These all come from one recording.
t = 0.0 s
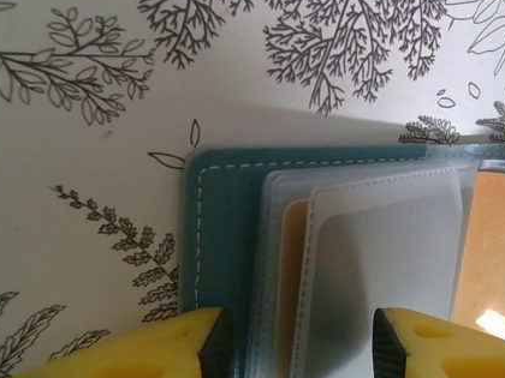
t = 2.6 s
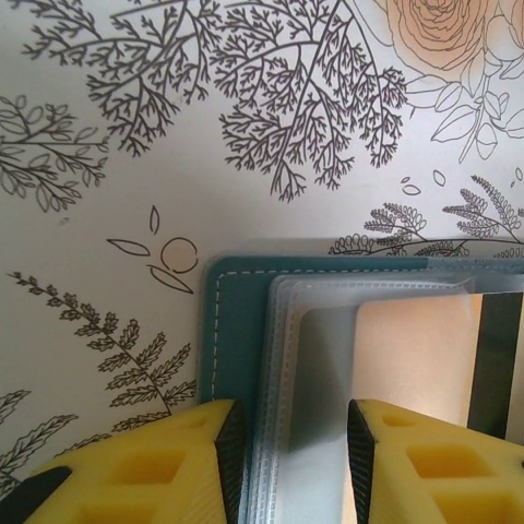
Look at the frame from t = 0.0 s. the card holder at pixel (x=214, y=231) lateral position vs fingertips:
Left 1.8 centimetres.
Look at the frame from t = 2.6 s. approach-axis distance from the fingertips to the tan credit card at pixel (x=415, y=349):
1.9 centimetres.
